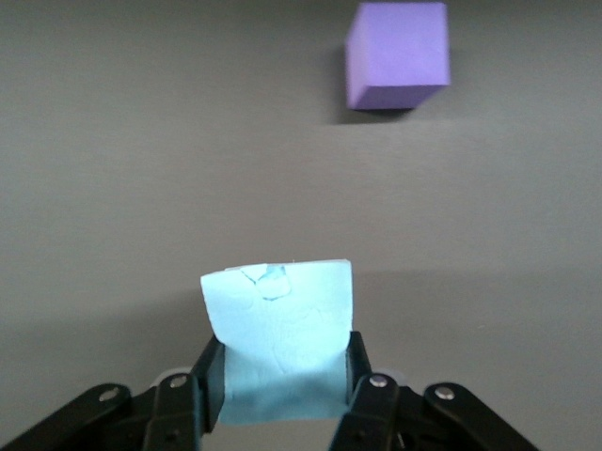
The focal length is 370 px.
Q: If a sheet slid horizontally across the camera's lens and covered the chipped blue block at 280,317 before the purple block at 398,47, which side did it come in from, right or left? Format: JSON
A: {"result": "left"}
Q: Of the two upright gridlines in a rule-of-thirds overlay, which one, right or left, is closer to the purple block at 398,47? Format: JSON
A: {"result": "right"}
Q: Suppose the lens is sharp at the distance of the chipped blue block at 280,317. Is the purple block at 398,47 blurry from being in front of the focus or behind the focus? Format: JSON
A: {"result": "behind the focus"}
